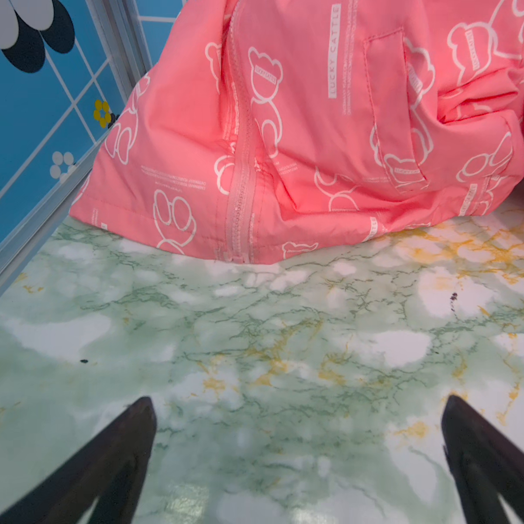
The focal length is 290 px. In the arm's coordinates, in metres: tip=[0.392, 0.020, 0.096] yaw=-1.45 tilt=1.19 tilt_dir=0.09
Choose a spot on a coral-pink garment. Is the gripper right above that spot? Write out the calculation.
Coral-pink garment: at (315, 124)
Spot straight below the gripper: (282, 457)
Error right in the image ~ 0.015 m
Error up in the image ~ 0.159 m
Image right, in the arm's axes = (cos(yaw), sin(yaw)) = (cos(-1.45), sin(-1.45)) = (0.121, -0.993)
Image up, in the arm's axes = (-sin(yaw), cos(yaw)) = (0.993, 0.121)
Move = error right * image right + error up * image up = 0.015 * (0.121, -0.993) + 0.159 * (0.993, 0.121) = (0.160, 0.004) m
Goal = tip + move = (0.392, 0.020) + (0.160, 0.004) = (0.552, 0.024) m
Distance to move = sqrt(0.160**2 + 0.004**2) = 0.160 m
Lined up (within 0.02 m)? 0.160 >= 0.02, so no
